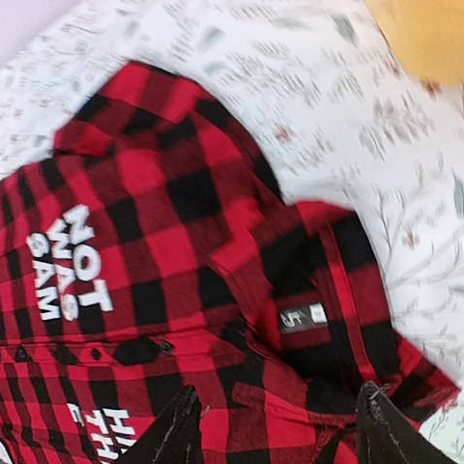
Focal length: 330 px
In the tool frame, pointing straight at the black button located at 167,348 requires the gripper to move down.
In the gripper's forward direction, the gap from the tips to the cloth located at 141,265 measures 0.167 meters.
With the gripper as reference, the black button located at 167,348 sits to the left.
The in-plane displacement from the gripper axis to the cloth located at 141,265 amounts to 0.114 meters left and 0.054 meters down.
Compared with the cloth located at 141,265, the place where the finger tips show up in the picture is lower.
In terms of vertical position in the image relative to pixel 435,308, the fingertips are further down.
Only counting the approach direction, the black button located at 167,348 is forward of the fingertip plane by 0.130 meters.
